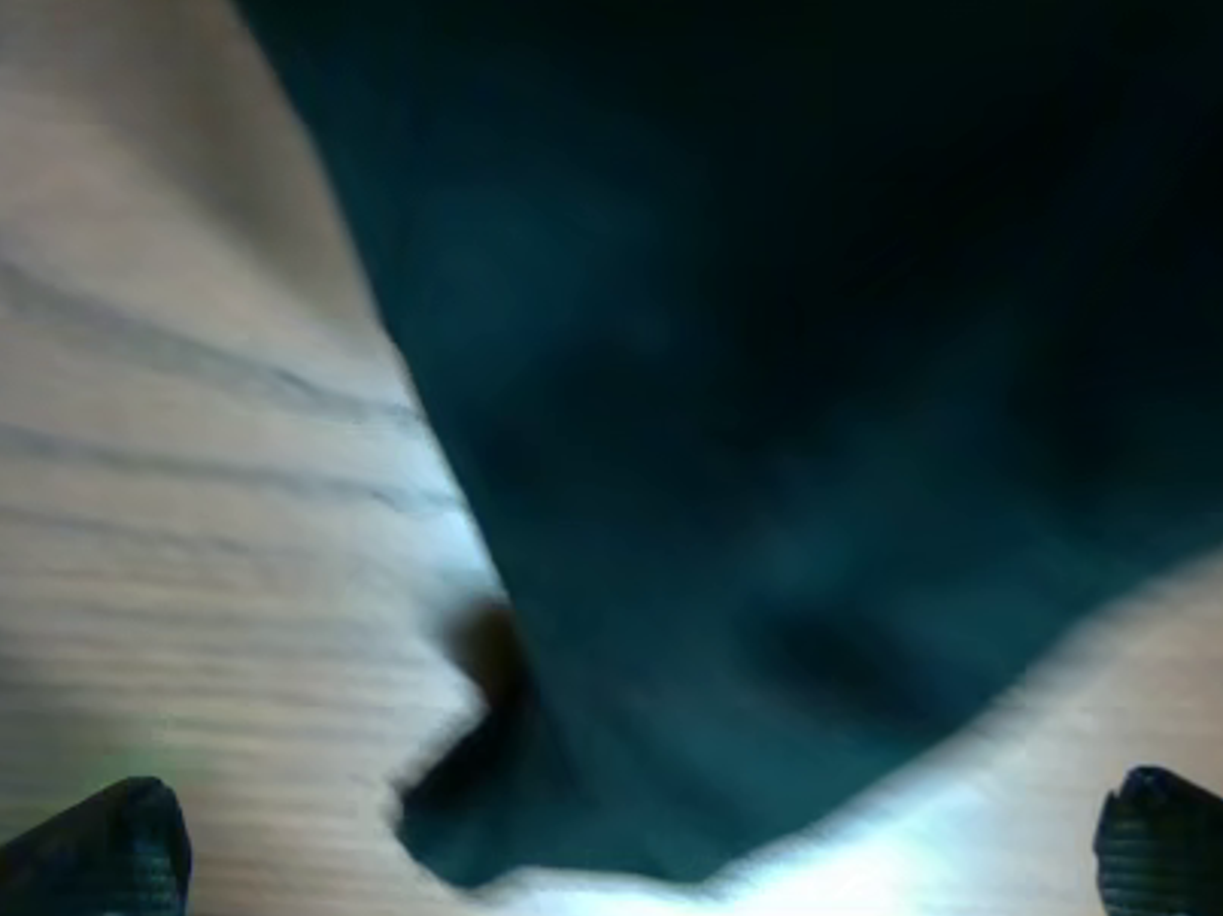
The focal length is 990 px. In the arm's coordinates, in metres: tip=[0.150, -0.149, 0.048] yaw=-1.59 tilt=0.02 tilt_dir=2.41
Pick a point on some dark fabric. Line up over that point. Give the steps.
Dark fabric: at (957, 265)
Where the gripper would land: (641, 635)
Error right in the picture ≈ 0.037 m
Error up in the picture ≈ 0.043 m
Picture right, in the arm's axes = (cos(yaw), sin(yaw)) = (cos(-1.59), sin(-1.59)) = (-0.019, -1.000)
Picture up, in the arm's axes = (-sin(yaw), cos(yaw)) = (1.000, -0.019)
Move = error right · picture right + error up · picture up = 0.037 · (-0.019, -1.000) + 0.043 · (1.000, -0.019) = (0.042, -0.038) m
New position = tip + move = (0.150, -0.149) + (0.042, -0.038) = (0.192, -0.187) m
Length of the move = √(0.042² + (-0.038)²) = 0.057 m
Already lined up (within 0.02 m)? 0.057 ≥ 0.02, so no
